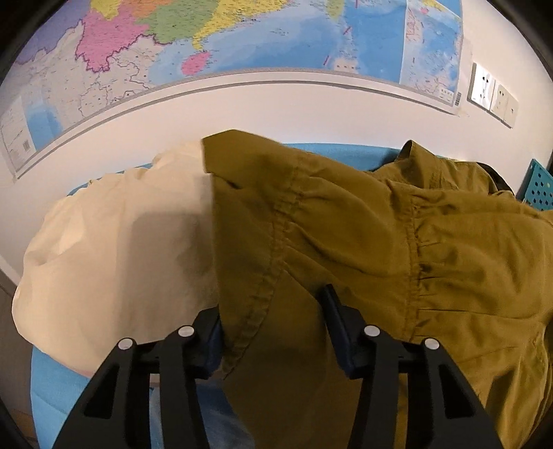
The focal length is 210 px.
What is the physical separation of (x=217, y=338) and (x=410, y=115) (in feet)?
1.282

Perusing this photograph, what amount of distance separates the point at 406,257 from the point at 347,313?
8.7 centimetres

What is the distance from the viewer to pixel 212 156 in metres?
0.123

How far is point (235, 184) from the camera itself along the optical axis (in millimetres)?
121

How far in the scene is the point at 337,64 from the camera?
0.207 meters

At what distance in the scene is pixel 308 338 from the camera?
0.333 feet

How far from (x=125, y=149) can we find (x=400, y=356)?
0.389 meters

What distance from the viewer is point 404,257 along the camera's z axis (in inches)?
5.48

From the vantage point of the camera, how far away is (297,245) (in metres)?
0.121

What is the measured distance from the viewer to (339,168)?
14.0cm

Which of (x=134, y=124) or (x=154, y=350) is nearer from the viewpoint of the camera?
(x=154, y=350)

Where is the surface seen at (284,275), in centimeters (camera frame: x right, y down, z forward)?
(0.4, 2.2, 11.2)

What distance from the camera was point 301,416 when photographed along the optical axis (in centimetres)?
8.9

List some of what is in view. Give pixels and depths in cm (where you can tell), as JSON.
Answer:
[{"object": "wall map", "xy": [242, 45]}, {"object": "cream garment", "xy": [114, 249]}, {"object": "olive-brown shirt", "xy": [363, 242], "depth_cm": 13.2}, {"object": "teal perforated crate", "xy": [539, 187]}]

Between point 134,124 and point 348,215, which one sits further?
point 134,124

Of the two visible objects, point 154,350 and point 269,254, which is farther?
point 269,254

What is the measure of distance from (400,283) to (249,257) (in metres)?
0.109

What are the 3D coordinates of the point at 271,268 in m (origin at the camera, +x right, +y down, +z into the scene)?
(-0.003, 0.018, 0.111)
